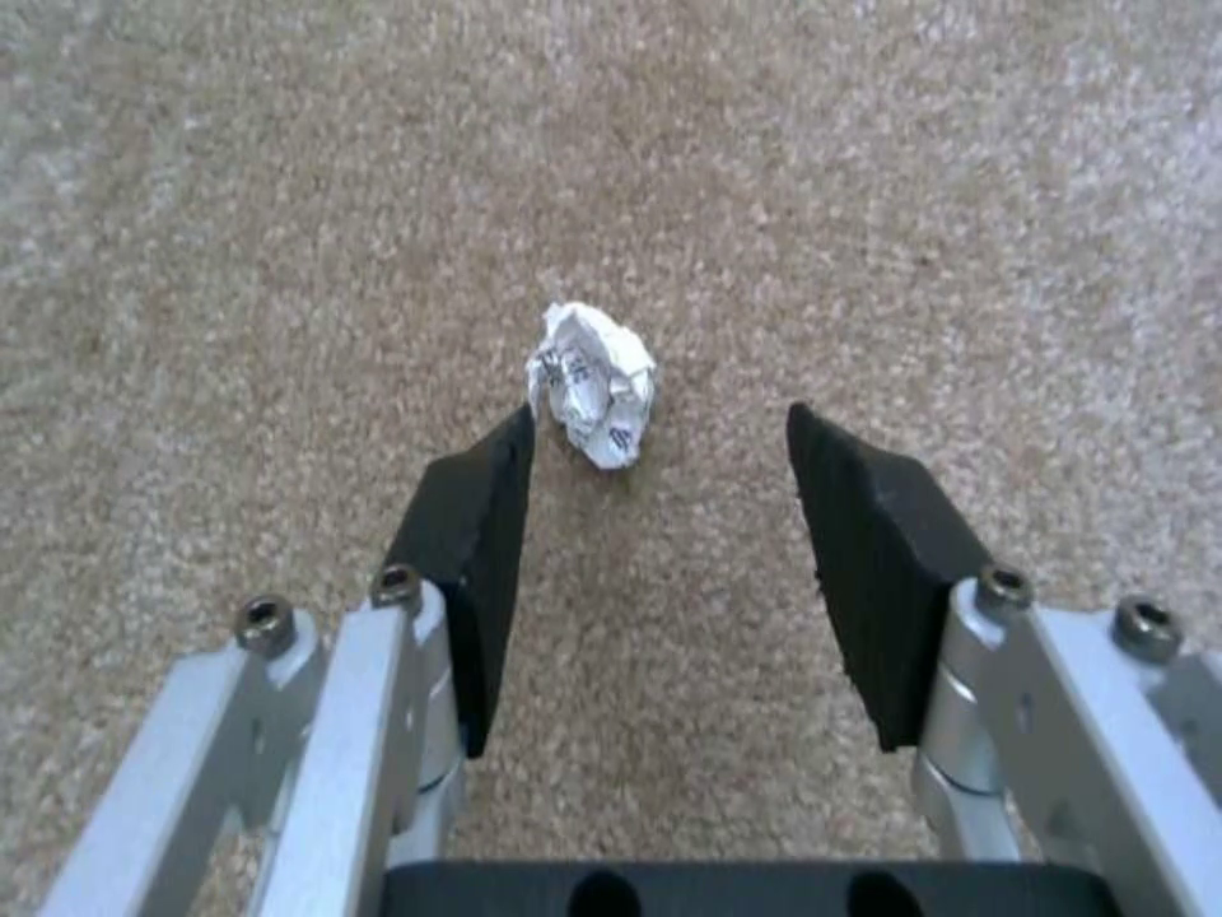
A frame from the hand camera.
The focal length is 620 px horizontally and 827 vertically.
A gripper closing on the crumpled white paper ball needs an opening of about 3.2 cm.
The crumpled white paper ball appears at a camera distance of 14.8 cm.
